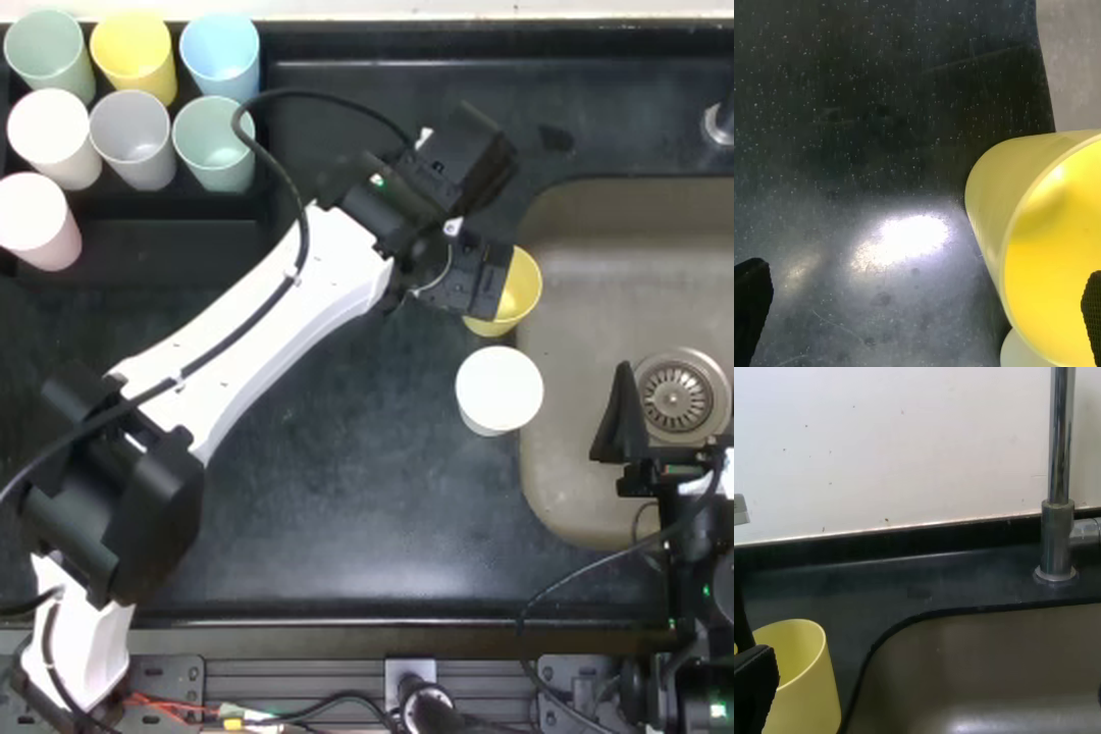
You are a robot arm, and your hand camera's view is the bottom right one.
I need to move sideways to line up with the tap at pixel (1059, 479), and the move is one hundred ten millimetres right.
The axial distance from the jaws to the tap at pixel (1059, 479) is two hundred eighty-six millimetres.
